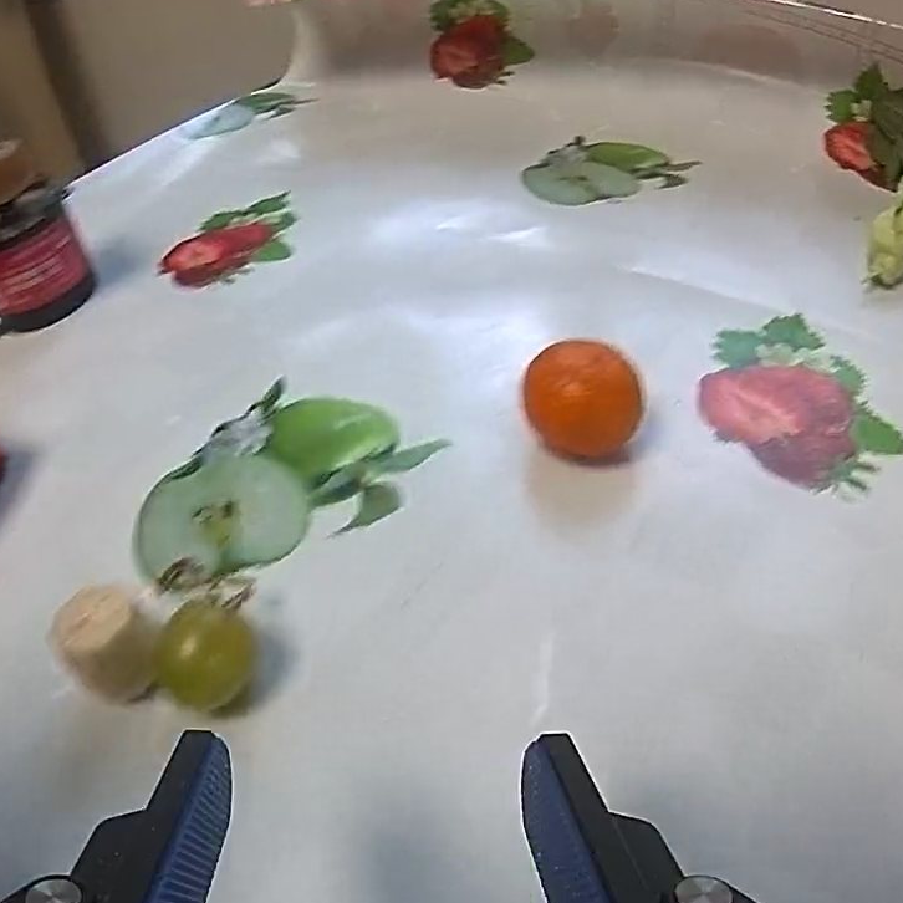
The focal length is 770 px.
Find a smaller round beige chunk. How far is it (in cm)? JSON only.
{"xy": [105, 638], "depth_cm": 18.1}
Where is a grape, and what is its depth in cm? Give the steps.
Position in the image: (202, 643)
Endpoints: (192, 708), (219, 599)
Span in pixels = √((219 − 192)² + (708 − 599)²) = 112 px
Physical span ≈ 2.8 cm
Distance = focal length × physical span / span in pixels = 770 × 2.8 / 112 = 19.2 cm
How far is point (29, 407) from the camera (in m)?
0.300
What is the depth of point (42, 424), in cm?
29.0
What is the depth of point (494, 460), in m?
0.231
